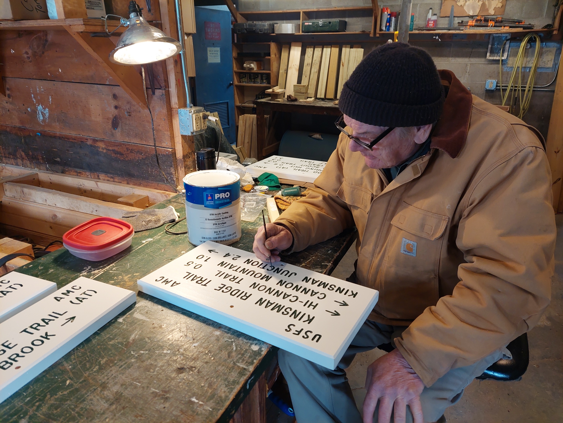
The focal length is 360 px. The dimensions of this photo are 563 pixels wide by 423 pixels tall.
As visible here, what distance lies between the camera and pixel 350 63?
197 inches

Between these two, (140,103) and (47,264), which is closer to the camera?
(47,264)

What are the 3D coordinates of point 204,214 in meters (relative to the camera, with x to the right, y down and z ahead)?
(-0.22, 0.01, 1.06)

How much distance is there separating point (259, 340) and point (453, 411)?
4.56 feet

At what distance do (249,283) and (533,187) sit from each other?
0.68 meters

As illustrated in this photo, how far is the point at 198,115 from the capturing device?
1.62m

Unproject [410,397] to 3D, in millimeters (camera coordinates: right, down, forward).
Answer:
(295, 425, 836)

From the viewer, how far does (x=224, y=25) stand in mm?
5332

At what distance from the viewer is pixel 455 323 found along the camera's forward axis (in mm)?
827

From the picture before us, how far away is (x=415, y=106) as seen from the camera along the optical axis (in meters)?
0.86

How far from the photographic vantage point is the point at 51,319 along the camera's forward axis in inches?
29.1

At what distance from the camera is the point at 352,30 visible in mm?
5023

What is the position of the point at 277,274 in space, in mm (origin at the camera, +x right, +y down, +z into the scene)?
(-10, 161, 930)

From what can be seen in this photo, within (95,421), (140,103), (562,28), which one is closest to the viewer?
(95,421)

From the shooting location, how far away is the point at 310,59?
17.4ft

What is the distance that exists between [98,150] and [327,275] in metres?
1.62

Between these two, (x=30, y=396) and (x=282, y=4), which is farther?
(x=282, y=4)

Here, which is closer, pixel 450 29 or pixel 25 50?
pixel 25 50

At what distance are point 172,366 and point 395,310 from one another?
676 millimetres

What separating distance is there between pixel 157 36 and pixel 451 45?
446 cm

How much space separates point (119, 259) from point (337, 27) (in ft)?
15.3

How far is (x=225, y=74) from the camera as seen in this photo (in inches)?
218

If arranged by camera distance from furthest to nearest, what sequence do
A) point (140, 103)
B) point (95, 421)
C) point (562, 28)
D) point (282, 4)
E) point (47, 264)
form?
point (282, 4) → point (562, 28) → point (140, 103) → point (47, 264) → point (95, 421)
